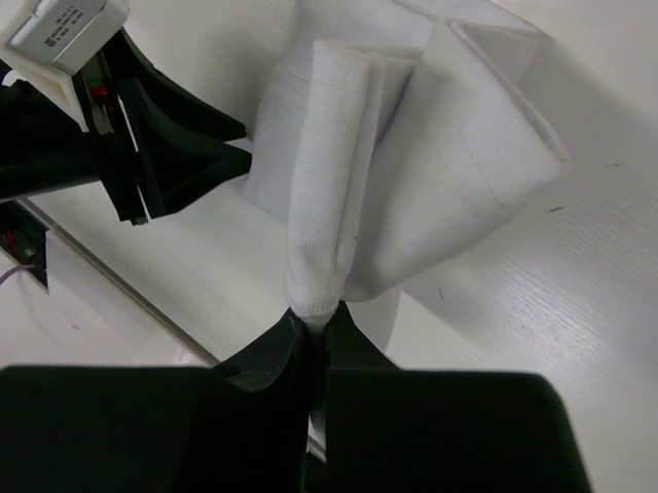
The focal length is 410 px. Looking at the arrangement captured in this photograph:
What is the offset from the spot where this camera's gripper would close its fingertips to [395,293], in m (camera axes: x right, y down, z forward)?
(0.050, 0.019, 0.163)

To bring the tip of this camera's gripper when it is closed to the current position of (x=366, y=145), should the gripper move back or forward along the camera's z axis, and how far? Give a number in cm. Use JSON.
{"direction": "back", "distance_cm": 3.8}

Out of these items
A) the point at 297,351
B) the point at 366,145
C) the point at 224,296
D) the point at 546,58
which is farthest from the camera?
the point at 224,296

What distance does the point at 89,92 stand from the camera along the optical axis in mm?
190

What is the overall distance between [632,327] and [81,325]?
0.628 m

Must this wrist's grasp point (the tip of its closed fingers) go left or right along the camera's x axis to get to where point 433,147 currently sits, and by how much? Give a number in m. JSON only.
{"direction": "right", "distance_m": 0.037}

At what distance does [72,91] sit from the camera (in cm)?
17.5

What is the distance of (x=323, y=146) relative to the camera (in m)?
0.106

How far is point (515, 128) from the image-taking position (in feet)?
0.387

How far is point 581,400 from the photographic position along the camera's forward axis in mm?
282

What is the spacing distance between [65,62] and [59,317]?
54.2 cm

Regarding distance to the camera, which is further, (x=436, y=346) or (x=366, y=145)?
(x=436, y=346)

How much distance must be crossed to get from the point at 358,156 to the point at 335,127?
1.1cm

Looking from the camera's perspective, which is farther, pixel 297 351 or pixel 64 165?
pixel 64 165

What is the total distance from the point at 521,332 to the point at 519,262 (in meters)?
0.054

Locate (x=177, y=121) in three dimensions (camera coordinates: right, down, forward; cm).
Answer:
(-10.9, -8.3, 27.3)

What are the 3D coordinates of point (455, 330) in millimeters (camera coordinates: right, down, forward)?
(89, 65, 303)

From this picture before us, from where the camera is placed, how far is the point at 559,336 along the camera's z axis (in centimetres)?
26.9

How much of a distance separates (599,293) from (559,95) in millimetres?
123

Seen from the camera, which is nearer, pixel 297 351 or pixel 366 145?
pixel 297 351

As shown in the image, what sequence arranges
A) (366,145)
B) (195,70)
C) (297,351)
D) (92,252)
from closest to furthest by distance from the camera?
(297,351)
(366,145)
(195,70)
(92,252)

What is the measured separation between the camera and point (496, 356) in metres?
0.298

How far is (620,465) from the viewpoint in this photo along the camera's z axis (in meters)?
0.290

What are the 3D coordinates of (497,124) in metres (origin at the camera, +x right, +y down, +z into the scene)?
(0.048, -0.036, 0.121)

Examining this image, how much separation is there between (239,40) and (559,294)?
27.7 cm

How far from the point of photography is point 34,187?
0.703 feet

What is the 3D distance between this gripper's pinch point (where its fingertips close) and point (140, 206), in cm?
15.8
